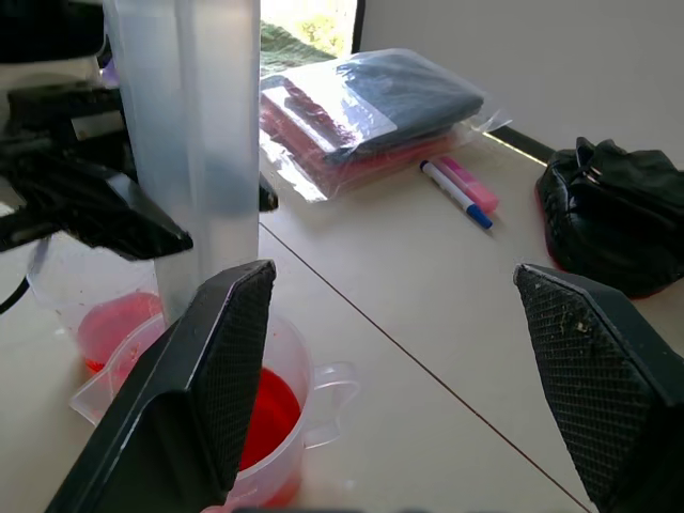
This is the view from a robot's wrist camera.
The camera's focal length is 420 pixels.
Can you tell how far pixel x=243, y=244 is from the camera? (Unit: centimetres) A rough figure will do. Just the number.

15

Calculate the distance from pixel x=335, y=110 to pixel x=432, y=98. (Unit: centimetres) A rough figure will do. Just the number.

14

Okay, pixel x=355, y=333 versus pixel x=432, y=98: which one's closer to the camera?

pixel x=355, y=333

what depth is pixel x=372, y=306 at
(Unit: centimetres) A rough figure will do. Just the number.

38

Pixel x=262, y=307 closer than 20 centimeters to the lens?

yes

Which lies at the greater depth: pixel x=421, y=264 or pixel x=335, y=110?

pixel x=335, y=110

